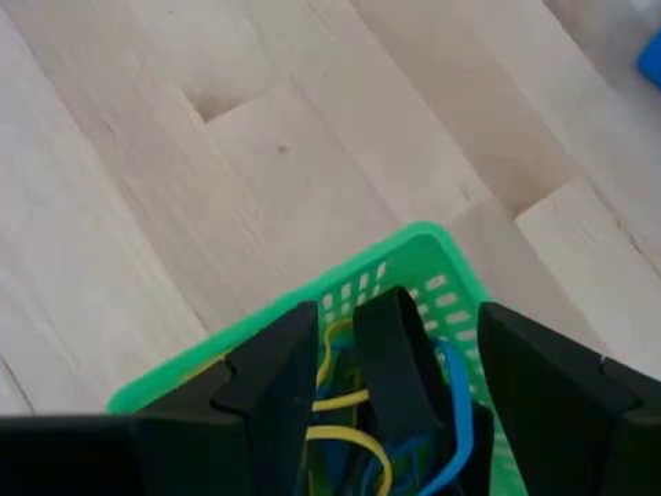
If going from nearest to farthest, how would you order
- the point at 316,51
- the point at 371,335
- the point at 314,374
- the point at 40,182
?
the point at 314,374 → the point at 371,335 → the point at 40,182 → the point at 316,51

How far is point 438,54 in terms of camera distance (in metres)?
0.221

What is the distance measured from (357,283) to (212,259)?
73mm

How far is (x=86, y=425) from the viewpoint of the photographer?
0.036 meters

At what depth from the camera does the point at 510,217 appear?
0.669 feet

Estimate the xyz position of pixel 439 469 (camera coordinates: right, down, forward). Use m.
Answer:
(0.036, 0.073, 0.145)

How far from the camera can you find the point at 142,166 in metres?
0.199

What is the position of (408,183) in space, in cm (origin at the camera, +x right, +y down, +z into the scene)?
(3.6, -3.0, 20.4)

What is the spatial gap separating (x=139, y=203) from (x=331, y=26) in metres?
0.124

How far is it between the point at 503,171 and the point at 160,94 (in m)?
0.163

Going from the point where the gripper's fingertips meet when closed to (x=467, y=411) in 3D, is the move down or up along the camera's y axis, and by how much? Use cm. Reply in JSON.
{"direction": "down", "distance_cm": 3.6}

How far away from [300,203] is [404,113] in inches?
2.64

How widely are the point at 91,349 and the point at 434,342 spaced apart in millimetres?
133

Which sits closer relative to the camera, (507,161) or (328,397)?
(328,397)

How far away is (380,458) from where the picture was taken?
0.482ft

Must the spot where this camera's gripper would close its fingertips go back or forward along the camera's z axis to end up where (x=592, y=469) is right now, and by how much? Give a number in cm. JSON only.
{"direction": "back", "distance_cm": 4.7}

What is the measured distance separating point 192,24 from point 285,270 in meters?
0.127

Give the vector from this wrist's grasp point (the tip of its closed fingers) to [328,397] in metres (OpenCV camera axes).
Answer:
(-0.019, 0.035, 0.051)

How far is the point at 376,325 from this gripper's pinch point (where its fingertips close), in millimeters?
47

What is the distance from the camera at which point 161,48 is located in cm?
21.2

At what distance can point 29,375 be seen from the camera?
179 millimetres

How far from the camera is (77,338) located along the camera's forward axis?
0.182 m

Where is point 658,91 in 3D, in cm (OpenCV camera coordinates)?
(17.6, -8.3, 22.4)

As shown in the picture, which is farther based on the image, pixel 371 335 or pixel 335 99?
pixel 335 99

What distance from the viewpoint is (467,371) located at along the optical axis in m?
0.155

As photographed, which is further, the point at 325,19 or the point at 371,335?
the point at 325,19

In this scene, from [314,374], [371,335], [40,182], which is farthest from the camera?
[40,182]
